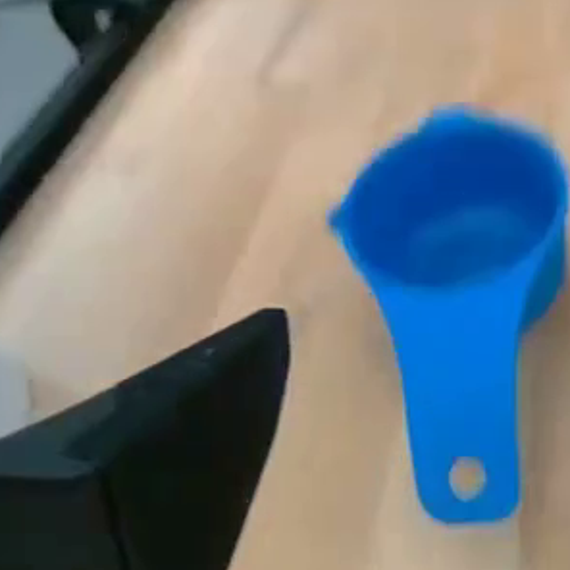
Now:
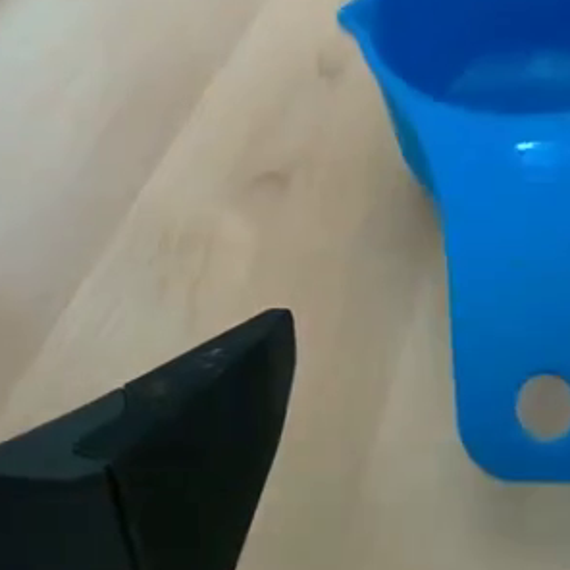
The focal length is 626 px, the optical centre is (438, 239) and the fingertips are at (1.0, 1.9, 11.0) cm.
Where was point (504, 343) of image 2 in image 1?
[441, 438]
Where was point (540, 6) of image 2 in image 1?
[466, 184]
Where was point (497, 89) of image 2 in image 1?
[442, 251]
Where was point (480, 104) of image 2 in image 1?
[424, 274]
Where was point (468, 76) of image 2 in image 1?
[424, 235]
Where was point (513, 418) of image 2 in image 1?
[448, 486]
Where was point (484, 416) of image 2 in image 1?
[431, 486]
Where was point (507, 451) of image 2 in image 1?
[446, 506]
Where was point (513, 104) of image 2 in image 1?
[448, 267]
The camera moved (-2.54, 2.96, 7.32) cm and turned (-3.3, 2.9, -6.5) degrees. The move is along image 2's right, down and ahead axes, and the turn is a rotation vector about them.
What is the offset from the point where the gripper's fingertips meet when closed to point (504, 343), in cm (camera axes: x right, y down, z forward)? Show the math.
In image 1: (441, 438)
Lens distortion: small
Corrected for the turn = (441, 438) rotated by (3.3, -2.9, 6.5) degrees = (389, 397)
Parallax in x = 389 - 504 = -115 px
Pixels from centre = 389 - 438 = -49 px
Depth = (focal length * move right - pixels from centre * move ahead) / parallax = (626 * (-2.54) - (-49) * 7.32) / (-115) = (-1590.04 - (-358.68)) / (-115) = -1231.36 / (-115) = 10.7 cm
Right of the camera = (x - centre x) * depth / focal length = (504 - 438) * 10.7 / 626 = 1.1 cm
Down from the camera = (y - centre y) * depth / focal length = (343 - 239) * 10.7 / 626 = 1.8 cm
Offset = (right, down, depth) - fingertips = (1.1, 1.8, 10.7) - (1.0, 1.9, 11.0) = (0.1, -0.1, -0.3) cm
If I closed now, would that point be between the fingertips? yes
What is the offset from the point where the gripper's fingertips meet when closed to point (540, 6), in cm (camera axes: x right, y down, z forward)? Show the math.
In image 1: (466, 184)
Lens distortion: small
Corrected for the turn = (466, 184) rotated by (3.3, -2.9, 6.5) degrees = (443, 149)
Parallax in y = 149 - 6 = 143 px
Pixels from centre = 149 - 239 = -90 px
Depth = (focal length * move down - pixels from centre * move ahead) / parallax = (626 * 2.96 - (-90) * 7.32) / 143 = (1852.96 - (-658.8)) / 143 = 2511.76 / 143 = 17.6 cm
Right of the camera = (x - centre x) * depth / focal length = (540 - 438) * 17.6 / 626 = 2.9 cm
Down from the camera = (y - centre y) * depth / focal length = (6 - 239) * 17.6 / 626 = -6.6 cm
Offset = (right, down, depth) - fingertips = (2.9, -6.6, 17.6) - (1.0, 1.9, 11.0) = (1.9, -8.5, 6.6) cm
If I closed now, would that point be between the fingertips? no
